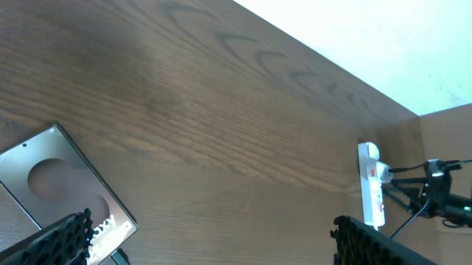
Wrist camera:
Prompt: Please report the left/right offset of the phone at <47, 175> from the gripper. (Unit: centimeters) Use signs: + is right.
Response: -19.0

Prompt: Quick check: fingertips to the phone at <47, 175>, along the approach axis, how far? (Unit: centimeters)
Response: 16.7

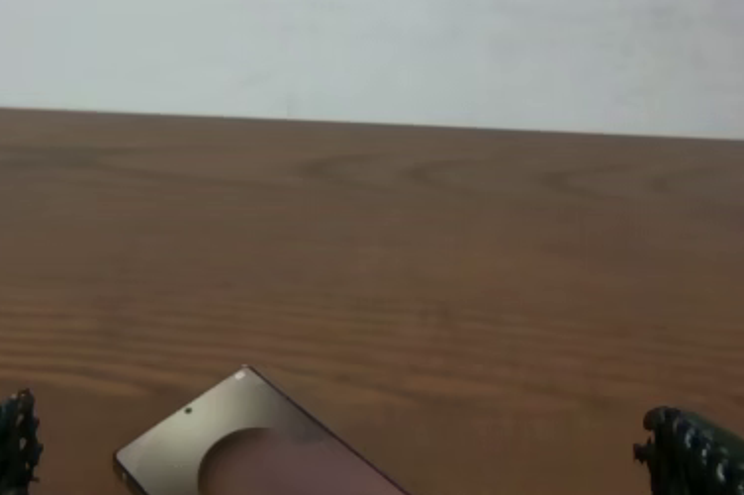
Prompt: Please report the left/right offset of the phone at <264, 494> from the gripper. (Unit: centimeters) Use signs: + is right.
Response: -3.7

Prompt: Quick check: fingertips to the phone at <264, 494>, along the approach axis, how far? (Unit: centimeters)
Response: 11.6

